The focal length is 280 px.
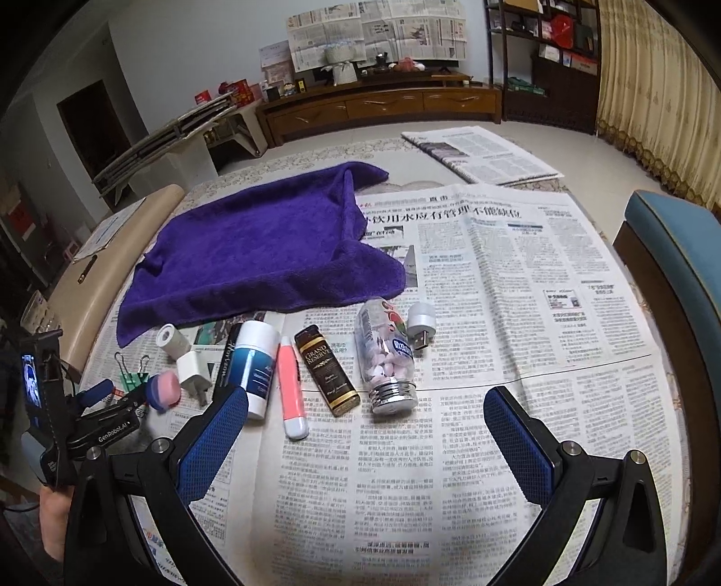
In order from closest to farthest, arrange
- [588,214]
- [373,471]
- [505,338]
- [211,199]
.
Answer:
[373,471] → [505,338] → [588,214] → [211,199]

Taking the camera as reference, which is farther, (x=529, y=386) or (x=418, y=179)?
(x=418, y=179)

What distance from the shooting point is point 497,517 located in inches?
5.04

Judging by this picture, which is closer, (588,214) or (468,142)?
(588,214)

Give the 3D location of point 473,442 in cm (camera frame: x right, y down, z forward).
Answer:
(7.4, 9.2, 16.5)

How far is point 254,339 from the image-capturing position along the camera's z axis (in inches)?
8.06

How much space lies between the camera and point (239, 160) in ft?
6.111

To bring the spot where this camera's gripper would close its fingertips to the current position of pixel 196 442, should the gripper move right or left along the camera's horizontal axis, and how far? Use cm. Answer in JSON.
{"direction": "left", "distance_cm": 5.3}

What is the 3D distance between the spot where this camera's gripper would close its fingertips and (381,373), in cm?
5.0

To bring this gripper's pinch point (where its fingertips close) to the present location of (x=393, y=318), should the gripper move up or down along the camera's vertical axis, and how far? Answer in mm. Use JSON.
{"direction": "up", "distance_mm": 29}

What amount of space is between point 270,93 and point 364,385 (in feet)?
7.452

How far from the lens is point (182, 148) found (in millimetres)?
1070

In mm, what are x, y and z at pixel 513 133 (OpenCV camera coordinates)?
(1043, -1229, 1469)

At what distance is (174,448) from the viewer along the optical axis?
2.38 inches

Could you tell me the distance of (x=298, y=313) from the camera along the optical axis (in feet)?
0.842

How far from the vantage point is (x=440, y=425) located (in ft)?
0.580

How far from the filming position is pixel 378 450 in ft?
0.570

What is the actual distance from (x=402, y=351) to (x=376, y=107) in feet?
6.732

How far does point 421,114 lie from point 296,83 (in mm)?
960

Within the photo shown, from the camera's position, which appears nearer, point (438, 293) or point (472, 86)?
point (438, 293)

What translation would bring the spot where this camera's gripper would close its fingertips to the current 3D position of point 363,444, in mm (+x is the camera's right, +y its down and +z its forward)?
(-3, 59, 49)

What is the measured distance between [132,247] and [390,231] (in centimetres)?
51.0

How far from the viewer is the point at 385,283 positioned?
0.252 m

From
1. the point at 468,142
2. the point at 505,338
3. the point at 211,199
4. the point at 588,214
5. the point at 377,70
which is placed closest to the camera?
the point at 505,338

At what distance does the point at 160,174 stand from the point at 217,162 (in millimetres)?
939

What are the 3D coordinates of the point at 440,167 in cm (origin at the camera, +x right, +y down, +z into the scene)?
(11.8, -22.3, 39.0)

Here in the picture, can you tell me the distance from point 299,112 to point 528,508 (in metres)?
2.267
